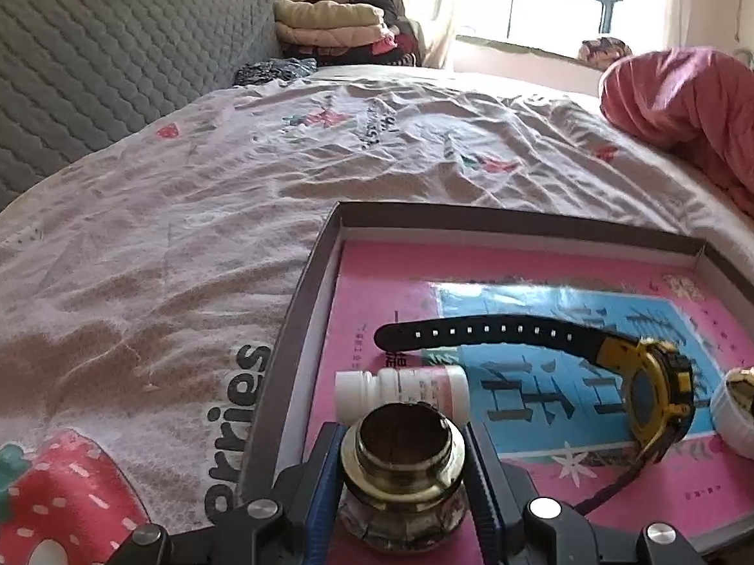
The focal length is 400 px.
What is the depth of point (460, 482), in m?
0.103
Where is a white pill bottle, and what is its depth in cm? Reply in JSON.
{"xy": [443, 388], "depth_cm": 13.2}
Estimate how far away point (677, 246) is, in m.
0.265
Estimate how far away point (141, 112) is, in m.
0.602
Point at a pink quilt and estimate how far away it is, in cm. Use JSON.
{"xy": [693, 97], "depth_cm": 54.5}
